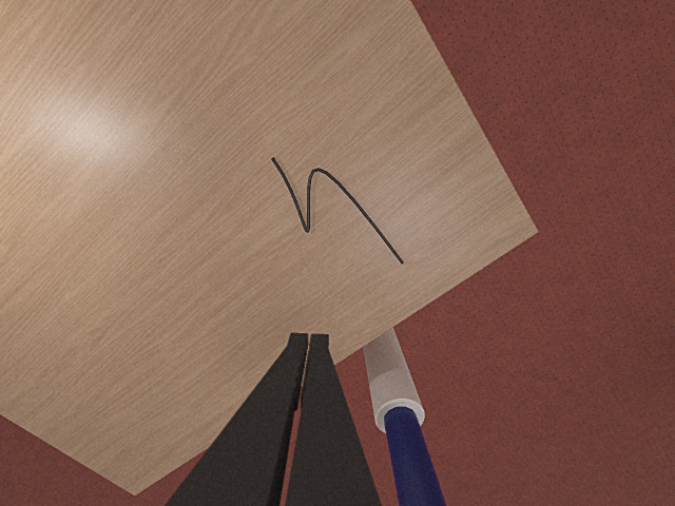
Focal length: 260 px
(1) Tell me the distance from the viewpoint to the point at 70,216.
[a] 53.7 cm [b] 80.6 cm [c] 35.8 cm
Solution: c
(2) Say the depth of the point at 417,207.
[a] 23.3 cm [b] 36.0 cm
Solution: b
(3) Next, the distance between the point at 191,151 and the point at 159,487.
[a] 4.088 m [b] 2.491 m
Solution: b
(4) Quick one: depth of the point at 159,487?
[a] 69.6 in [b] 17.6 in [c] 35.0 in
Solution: a
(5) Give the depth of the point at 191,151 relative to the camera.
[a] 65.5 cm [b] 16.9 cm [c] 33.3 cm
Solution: c
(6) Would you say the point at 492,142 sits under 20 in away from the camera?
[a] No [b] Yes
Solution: a
